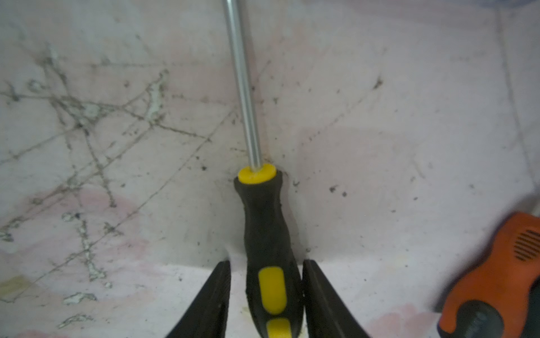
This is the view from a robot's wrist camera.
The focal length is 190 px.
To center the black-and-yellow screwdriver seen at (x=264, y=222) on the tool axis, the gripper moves 1 millimeter to the left and 36 millimeters up.
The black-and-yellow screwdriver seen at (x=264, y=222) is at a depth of 74 millimeters.
